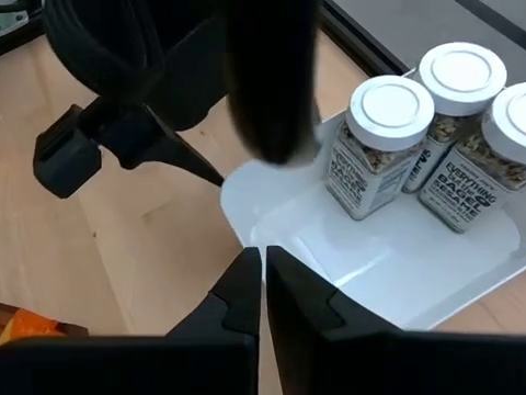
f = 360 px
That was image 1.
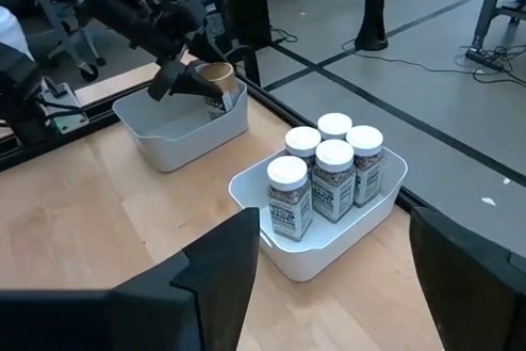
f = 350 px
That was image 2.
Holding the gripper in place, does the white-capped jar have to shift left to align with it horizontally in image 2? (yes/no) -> No
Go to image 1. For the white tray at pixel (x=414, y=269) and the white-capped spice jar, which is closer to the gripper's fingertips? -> The white-capped spice jar
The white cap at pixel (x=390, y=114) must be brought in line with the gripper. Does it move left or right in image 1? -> Left
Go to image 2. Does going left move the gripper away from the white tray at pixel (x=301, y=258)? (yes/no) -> No
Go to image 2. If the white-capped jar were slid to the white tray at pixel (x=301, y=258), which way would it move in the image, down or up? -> Down
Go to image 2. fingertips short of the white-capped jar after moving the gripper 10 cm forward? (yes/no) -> Yes
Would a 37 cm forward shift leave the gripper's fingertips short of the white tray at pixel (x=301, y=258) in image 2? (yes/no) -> No
